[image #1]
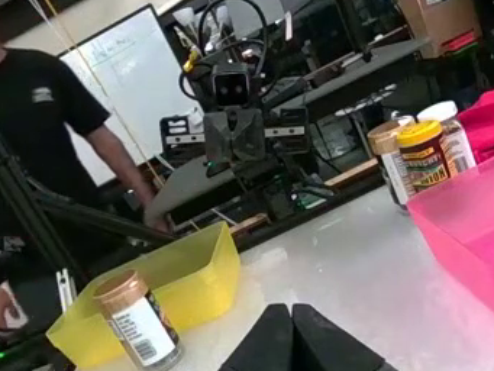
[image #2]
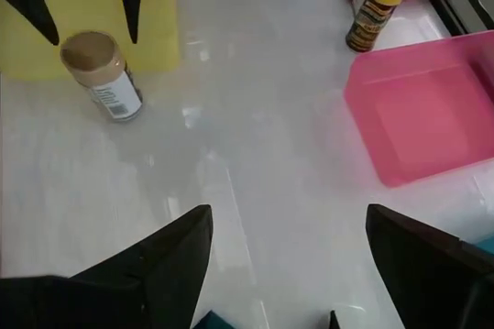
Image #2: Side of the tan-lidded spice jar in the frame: left.
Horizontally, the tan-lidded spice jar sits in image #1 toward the left.
